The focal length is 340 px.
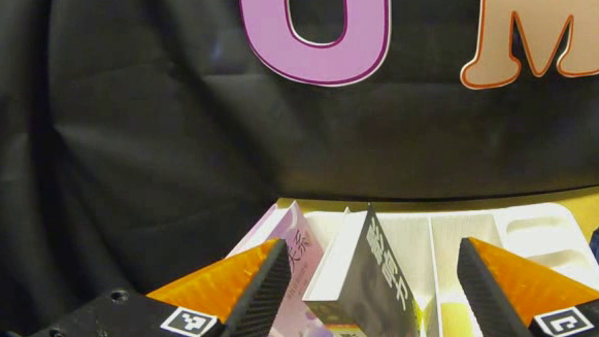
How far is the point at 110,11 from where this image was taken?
1.446 ft

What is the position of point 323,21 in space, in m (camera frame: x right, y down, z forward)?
(0.028, -0.243, 0.439)

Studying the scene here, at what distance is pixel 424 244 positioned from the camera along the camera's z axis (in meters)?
0.398

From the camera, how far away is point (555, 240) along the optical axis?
298 mm

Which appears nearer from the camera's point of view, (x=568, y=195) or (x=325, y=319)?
(x=325, y=319)

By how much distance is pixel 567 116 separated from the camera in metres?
0.464

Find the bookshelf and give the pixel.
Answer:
(451, 260)

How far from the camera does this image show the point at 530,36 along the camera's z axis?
1.249ft

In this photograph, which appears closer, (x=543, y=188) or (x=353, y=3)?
(x=353, y=3)

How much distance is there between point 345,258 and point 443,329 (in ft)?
0.899

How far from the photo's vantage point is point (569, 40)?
0.372m

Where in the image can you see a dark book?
(367, 294)

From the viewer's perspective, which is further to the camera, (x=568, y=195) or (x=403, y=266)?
(x=568, y=195)

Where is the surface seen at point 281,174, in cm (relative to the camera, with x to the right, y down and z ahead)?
(-3.8, 1.6, 70.1)

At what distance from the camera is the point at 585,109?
447mm

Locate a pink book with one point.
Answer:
[298, 289]

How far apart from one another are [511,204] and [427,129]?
1.036 ft

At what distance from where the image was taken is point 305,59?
0.486 m

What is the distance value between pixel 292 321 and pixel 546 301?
0.252 meters

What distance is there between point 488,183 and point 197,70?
0.617 metres
